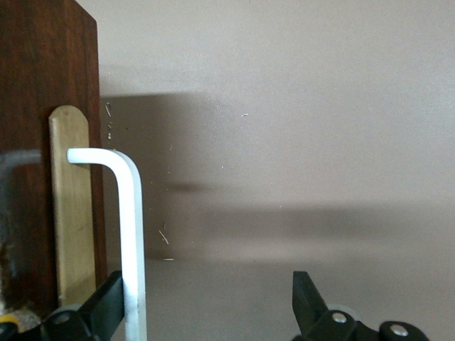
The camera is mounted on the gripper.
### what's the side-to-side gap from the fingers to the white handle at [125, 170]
4.1 cm to the left.

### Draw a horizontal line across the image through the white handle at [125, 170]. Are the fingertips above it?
No.

